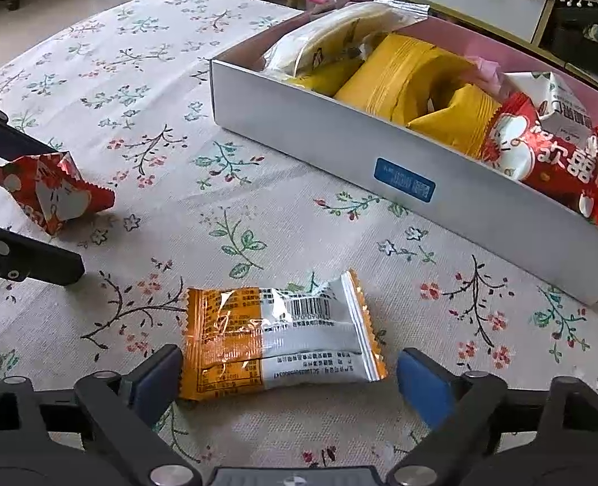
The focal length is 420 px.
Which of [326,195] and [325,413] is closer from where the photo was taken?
[325,413]

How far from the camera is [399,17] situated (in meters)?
0.24

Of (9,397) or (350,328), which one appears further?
(350,328)

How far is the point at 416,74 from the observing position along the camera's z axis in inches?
8.35

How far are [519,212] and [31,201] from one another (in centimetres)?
23.6

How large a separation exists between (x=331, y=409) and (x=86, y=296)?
118mm

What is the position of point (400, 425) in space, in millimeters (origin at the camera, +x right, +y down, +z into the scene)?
(38, 69, 144)

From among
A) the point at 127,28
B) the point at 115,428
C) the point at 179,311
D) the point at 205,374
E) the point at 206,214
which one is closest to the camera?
the point at 115,428

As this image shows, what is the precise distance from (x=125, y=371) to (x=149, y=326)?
23 millimetres

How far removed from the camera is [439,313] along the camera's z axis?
17.7cm

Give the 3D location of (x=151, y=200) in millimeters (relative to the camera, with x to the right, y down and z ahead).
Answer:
(-78, -23, 212)

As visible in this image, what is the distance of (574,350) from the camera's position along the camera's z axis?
6.70 inches

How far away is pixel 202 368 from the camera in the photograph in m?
0.14

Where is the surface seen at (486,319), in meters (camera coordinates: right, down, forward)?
(0.087, 0.035, 0.177)

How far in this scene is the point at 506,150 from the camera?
6.95 inches

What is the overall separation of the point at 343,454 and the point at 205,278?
96mm

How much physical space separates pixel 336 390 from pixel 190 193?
12.9cm

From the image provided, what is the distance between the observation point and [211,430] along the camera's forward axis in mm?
138

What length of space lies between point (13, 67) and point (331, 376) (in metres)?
0.40

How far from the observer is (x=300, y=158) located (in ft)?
0.77

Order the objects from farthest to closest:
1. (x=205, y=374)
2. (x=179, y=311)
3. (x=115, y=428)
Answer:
(x=179, y=311), (x=205, y=374), (x=115, y=428)

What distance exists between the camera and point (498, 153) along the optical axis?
0.18 meters

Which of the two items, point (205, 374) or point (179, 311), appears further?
point (179, 311)
